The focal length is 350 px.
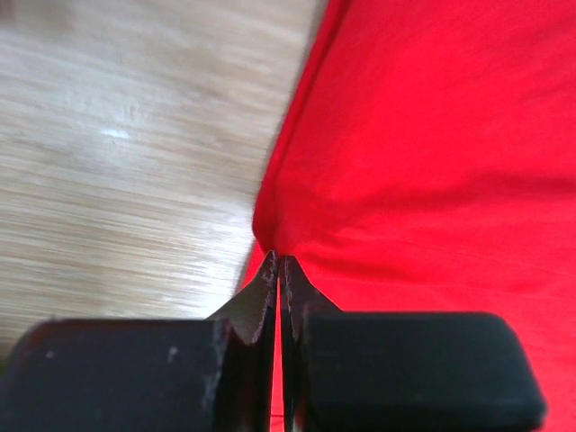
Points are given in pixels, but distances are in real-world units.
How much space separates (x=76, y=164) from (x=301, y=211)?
0.321ft

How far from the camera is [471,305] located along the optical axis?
0.690 ft

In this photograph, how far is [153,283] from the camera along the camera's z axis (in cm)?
18.2

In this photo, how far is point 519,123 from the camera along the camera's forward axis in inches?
6.13

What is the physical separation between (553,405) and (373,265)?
231 millimetres

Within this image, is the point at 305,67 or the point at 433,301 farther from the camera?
the point at 433,301

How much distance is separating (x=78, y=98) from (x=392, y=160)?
0.130 meters

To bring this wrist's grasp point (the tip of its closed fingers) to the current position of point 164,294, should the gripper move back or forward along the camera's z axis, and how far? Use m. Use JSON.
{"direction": "forward", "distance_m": 0.038}

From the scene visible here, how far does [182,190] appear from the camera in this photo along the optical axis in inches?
6.17

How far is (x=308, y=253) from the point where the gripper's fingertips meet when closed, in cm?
2.7

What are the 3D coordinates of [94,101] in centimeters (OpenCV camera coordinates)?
(-7.4, -4.5, 13.4)

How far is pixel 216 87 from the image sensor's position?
136mm

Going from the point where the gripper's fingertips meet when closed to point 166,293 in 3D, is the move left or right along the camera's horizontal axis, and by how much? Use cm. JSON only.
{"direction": "left", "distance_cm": 6.1}

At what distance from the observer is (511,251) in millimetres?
191

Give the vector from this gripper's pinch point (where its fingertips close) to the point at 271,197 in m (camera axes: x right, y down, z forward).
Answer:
(-0.005, -0.027, 0.010)

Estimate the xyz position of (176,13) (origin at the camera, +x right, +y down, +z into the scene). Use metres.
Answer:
(-0.039, -0.071, 0.122)

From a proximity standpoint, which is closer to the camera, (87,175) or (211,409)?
(211,409)

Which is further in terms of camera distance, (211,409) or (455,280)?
(455,280)

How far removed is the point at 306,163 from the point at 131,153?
0.073 metres

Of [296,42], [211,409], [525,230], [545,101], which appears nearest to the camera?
[211,409]

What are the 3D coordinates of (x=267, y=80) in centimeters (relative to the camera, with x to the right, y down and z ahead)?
(-0.8, -5.3, 13.6)

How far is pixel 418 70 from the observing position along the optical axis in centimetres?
13.7

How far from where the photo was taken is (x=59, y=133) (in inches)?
5.47

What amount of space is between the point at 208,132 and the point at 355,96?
6.1 centimetres

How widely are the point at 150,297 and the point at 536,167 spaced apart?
0.670 feet

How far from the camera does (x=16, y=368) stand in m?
0.031

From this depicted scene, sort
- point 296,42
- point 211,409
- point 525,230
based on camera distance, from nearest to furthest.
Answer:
point 211,409
point 296,42
point 525,230
